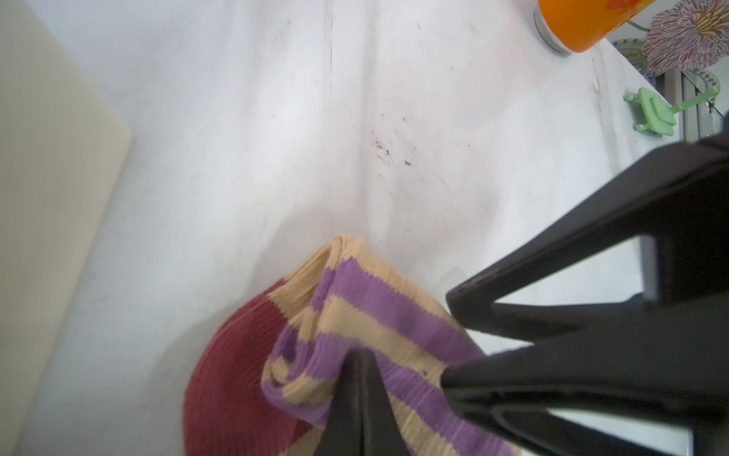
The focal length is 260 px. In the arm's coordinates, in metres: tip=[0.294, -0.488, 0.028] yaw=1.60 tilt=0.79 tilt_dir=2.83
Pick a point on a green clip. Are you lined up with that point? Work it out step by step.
Green clip: at (655, 112)
Where the gripper would land if lowered straight down: (345, 358)
Gap right in the image ≈ 0.303 m
Gap up in the image ≈ 0.183 m
Image right, in the arm's axes = (cos(yaw), sin(yaw)) = (cos(1.60), sin(1.60)) = (-0.029, 1.000)
Image up, in the arm's axes = (-sin(yaw), cos(yaw)) = (-1.000, -0.029)
Move = gap right × image right + gap up × image up = 0.303 × (-0.029, 1.000) + 0.183 × (-1.000, -0.029) = (-0.192, 0.298) m
Goal = tip + move = (0.294, -0.488) + (-0.192, 0.298) = (0.102, -0.190) m
Length of the move = √((-0.192)² + 0.298²) = 0.354 m
Lined up (within 0.02 m)? 0.354 ≥ 0.02, so no
